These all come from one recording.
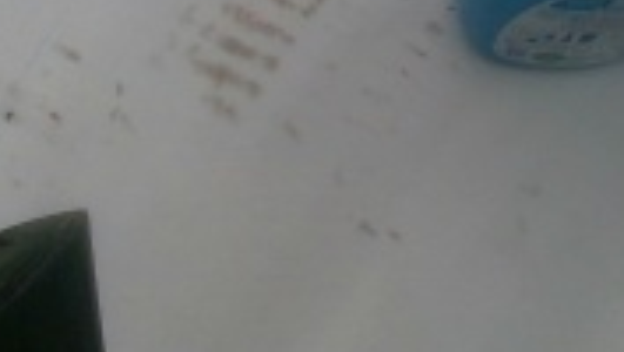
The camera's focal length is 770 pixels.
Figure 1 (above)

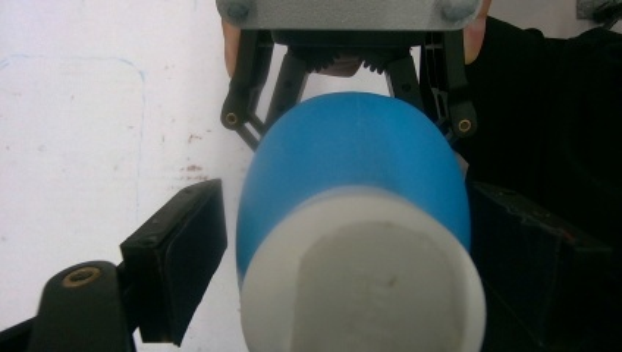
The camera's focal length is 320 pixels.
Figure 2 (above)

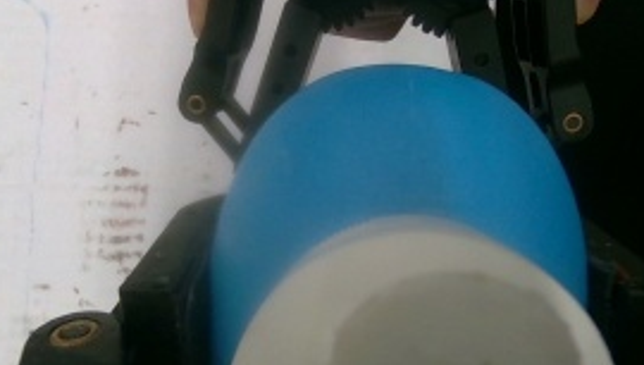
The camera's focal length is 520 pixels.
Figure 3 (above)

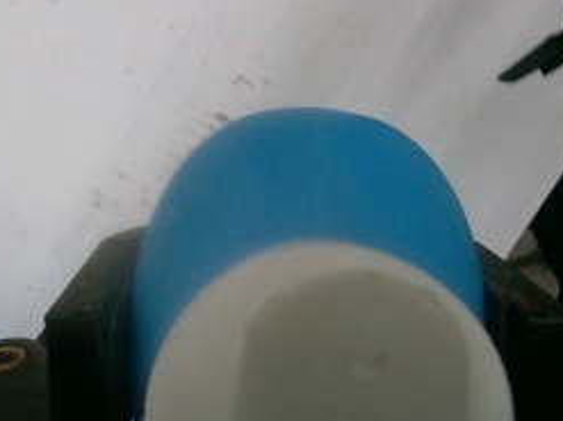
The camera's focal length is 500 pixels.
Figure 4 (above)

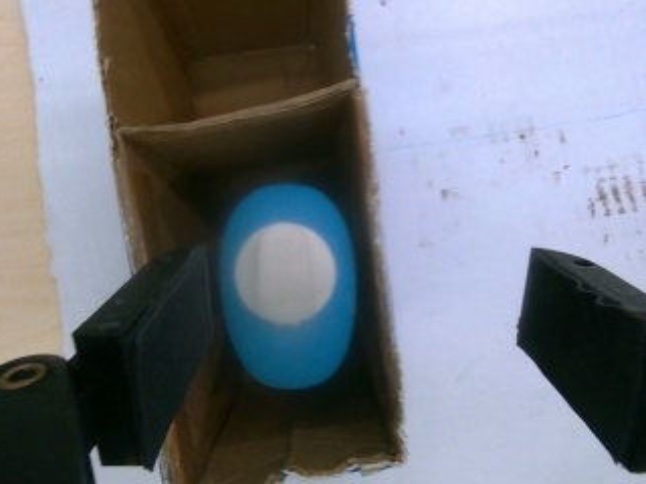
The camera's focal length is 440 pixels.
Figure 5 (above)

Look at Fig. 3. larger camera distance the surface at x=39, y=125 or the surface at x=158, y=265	surface at x=39, y=125
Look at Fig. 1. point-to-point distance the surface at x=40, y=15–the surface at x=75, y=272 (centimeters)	22
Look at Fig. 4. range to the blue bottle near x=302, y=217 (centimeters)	7
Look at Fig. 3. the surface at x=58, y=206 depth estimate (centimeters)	35
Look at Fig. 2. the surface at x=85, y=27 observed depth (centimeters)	35
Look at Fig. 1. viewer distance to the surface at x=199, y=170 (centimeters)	28
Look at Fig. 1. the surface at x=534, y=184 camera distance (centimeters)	27
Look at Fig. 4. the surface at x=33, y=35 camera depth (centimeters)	40
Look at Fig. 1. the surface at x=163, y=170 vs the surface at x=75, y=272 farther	surface at x=163, y=170
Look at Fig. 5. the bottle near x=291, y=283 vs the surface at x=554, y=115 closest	bottle near x=291, y=283
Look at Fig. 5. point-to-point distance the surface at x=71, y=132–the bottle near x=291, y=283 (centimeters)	29
